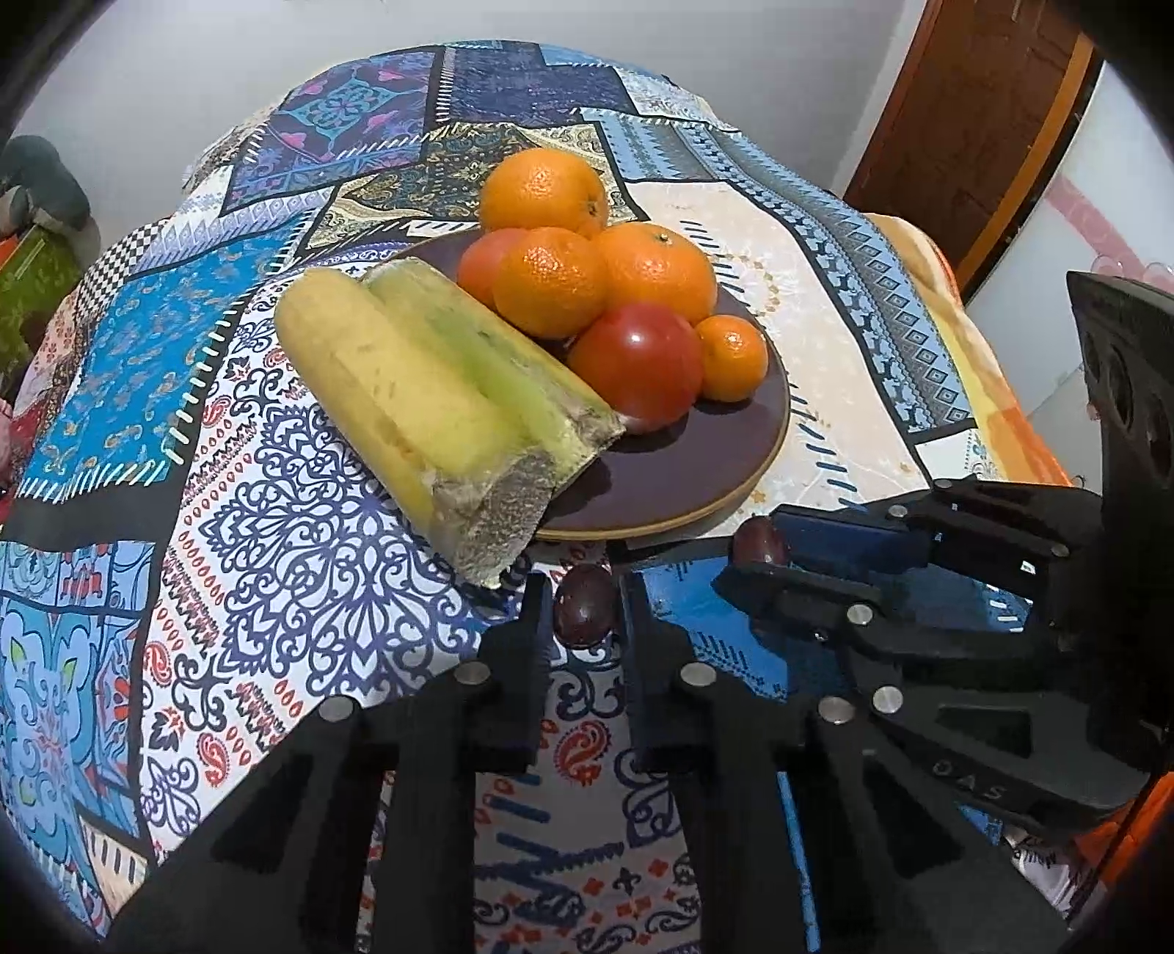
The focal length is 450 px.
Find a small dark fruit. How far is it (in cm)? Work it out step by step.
Position in the image: (583, 605)
Edge pixels: (587, 564), (587, 648)
Apparent span = 648 - 564 = 84 px
Real span ~ 2.3 cm
Distance = focal length * real span / apparent span = 450 * 2.3 / 84 = 12.3 cm
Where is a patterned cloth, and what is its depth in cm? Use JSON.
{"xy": [308, 559], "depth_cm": 11.9}
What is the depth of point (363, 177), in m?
0.281
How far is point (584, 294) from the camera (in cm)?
13.0
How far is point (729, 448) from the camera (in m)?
0.156
